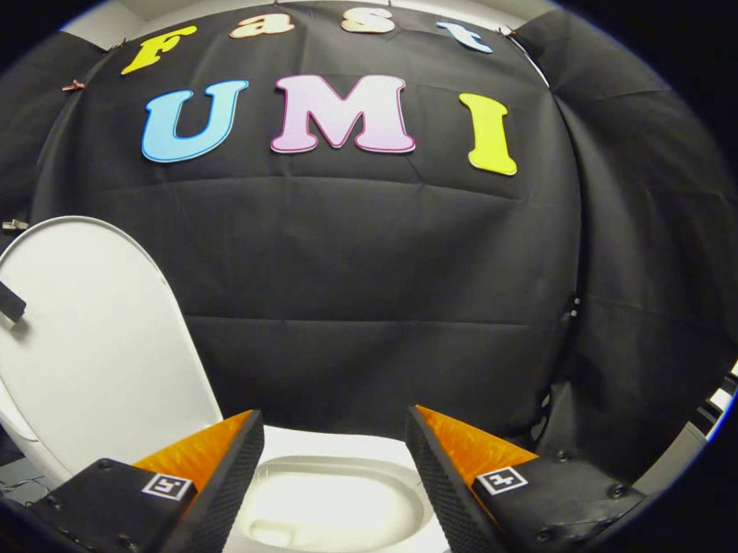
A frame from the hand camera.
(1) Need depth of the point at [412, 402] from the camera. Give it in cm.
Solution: 73.0 centimeters
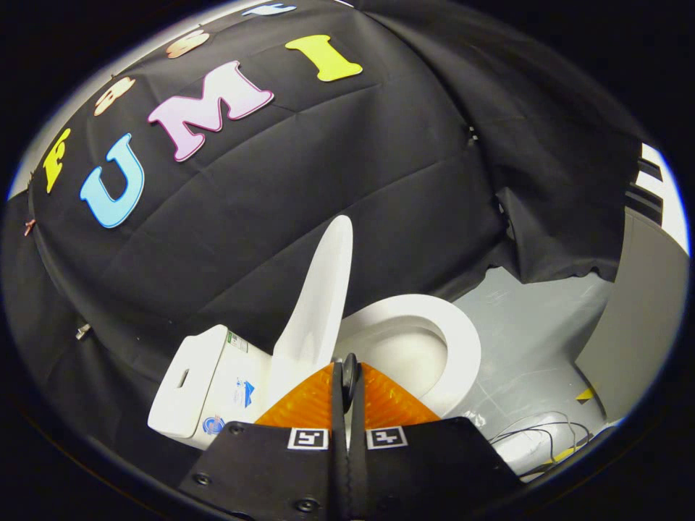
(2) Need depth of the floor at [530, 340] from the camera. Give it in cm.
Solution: 53.1 centimeters
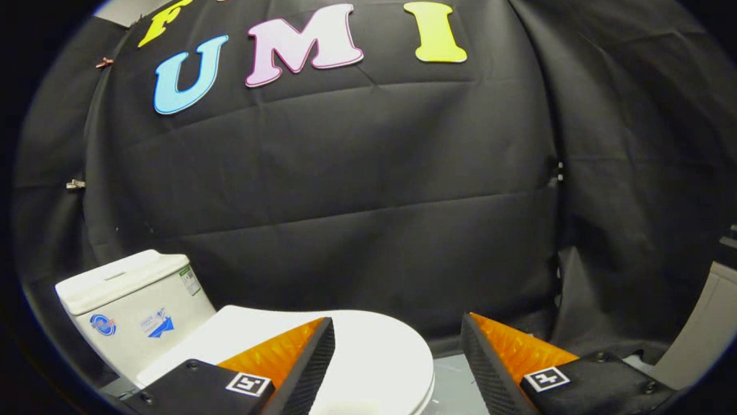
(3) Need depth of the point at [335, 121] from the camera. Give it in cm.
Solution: 67.8 centimeters
